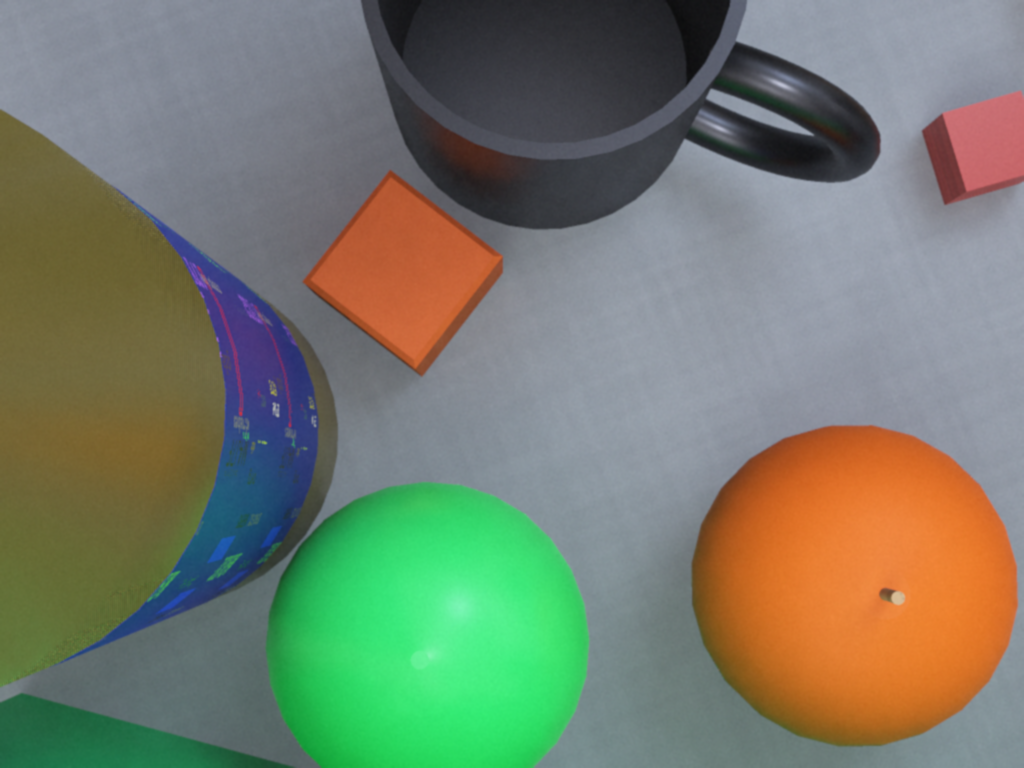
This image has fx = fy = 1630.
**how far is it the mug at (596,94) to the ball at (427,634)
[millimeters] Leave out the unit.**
138

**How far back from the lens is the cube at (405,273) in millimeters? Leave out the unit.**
346

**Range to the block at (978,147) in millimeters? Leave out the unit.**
360

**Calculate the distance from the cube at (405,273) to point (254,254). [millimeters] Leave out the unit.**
49

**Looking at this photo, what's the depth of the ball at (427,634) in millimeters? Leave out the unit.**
306

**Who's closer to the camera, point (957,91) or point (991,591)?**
point (991,591)

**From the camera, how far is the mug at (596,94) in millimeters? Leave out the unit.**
375

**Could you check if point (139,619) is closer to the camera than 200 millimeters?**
No.

